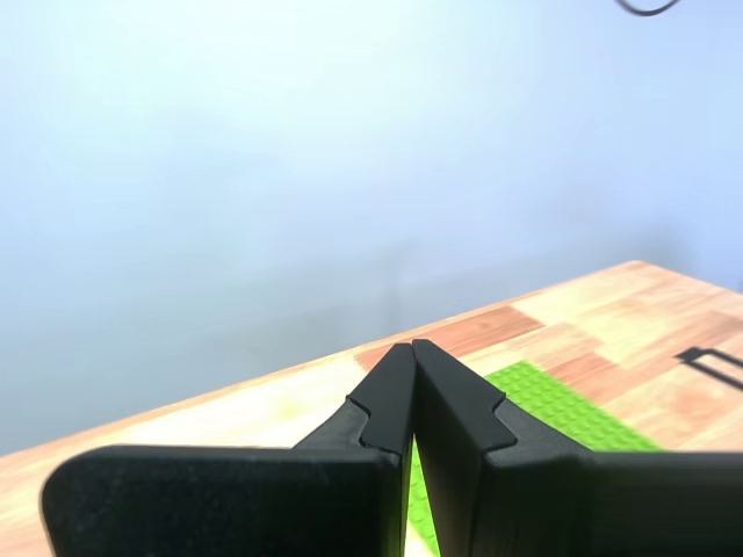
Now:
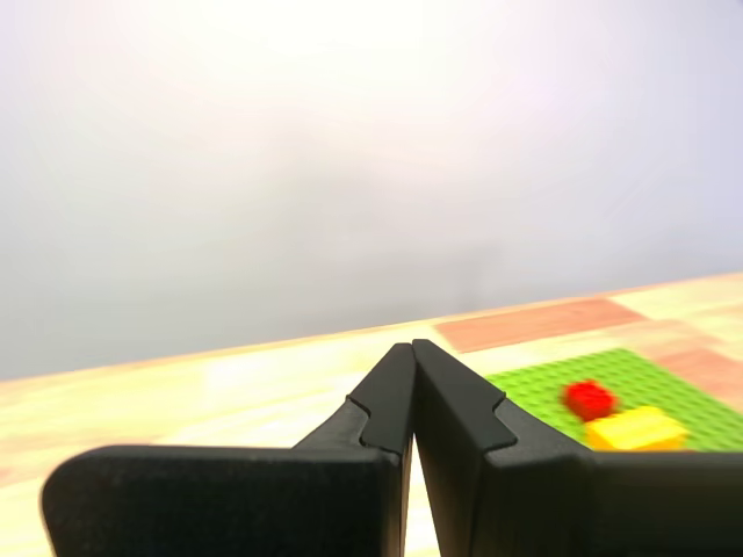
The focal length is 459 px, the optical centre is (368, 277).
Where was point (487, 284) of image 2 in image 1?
[405, 281]
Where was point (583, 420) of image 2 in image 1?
hidden
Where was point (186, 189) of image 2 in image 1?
[84, 220]
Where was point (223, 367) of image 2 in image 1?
[148, 434]
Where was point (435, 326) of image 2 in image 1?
[357, 356]
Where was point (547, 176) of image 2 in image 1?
[453, 174]
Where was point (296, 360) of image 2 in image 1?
[223, 415]
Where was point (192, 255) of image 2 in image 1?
[99, 287]
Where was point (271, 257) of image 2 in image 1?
[186, 279]
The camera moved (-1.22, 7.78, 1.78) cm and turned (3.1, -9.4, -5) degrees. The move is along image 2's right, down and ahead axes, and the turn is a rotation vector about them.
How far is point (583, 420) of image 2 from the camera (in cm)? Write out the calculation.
Same point in image 1: hidden, so can't triangulate
Depth by eye: about 39.2 cm
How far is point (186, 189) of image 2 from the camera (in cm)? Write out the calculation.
Same point in image 1: (84, 220)
Lens distortion: small
Corrected for the turn = (84, 220) rotated by (-3.1, 9.4, 5) degrees = (185, 229)
Shift in y = 229 - 189 = 40 px
Pixels from centre = 229 - 277 = -48 px
Depth = (focal length * move down - pixels from centre * move ahead) / shift = (459 * 7.78 - (-48) * 1.78) / 40 = (3571.02 - (-85.44)) / 40 = 3656.46 / 40 = 91.4 cm
